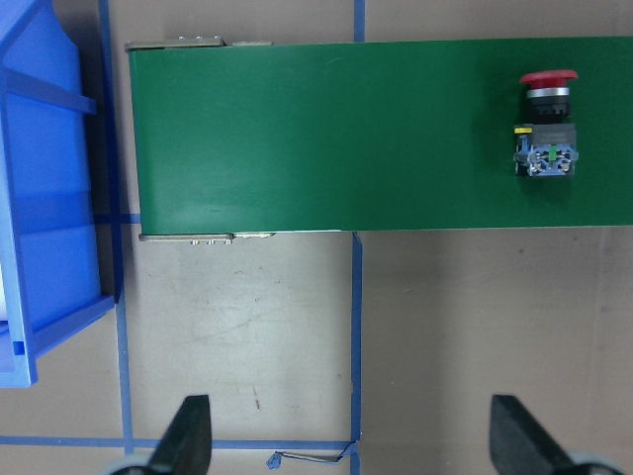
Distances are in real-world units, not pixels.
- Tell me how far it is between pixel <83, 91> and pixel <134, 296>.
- 203 mm
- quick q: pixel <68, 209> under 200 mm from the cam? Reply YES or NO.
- NO
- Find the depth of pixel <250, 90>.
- 367 mm
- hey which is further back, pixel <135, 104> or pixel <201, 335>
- pixel <201, 335>
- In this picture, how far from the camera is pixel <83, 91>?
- 436 mm
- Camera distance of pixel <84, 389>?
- 474 mm
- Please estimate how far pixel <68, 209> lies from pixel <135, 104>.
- 114 mm
